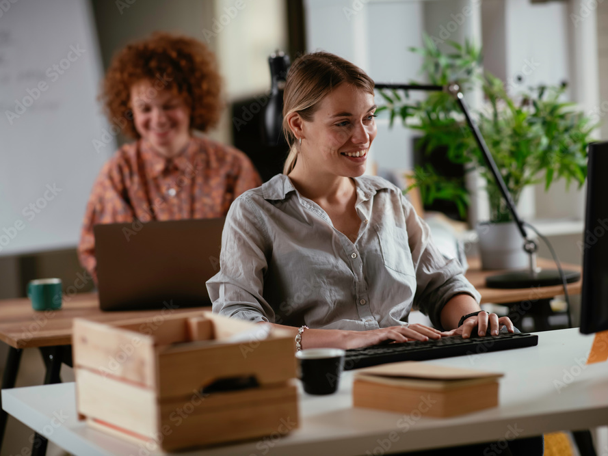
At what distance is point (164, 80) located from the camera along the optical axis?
9.83 ft

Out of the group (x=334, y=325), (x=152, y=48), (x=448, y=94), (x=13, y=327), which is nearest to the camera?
(x=334, y=325)

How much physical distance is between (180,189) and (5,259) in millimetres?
876

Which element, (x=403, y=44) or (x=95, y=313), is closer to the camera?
(x=95, y=313)

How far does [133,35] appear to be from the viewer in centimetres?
339

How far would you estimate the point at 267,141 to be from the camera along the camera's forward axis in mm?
2259

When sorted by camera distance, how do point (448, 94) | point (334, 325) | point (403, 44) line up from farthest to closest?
1. point (403, 44)
2. point (448, 94)
3. point (334, 325)

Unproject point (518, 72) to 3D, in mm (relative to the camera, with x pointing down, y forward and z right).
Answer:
(-810, 3759, 1121)

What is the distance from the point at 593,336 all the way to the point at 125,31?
2.69 metres

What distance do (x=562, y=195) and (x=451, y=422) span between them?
10.9 ft

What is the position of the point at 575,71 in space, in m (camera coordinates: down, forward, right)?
(-0.84, 3.86, 1.46)

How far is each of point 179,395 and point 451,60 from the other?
10.6ft

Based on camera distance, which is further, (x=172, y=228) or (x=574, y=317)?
(x=574, y=317)

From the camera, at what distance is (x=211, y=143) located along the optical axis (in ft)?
10.1

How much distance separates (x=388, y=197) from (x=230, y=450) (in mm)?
1069

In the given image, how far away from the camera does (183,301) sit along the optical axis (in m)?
2.11

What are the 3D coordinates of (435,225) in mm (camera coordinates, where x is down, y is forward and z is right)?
(-7, 2563, 469)

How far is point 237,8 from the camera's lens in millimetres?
3607

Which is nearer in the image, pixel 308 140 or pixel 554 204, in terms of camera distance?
pixel 308 140

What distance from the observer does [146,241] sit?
2054mm

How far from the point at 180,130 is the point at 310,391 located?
6.76 feet

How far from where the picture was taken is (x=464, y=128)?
2677 mm

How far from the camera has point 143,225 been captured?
2052 mm
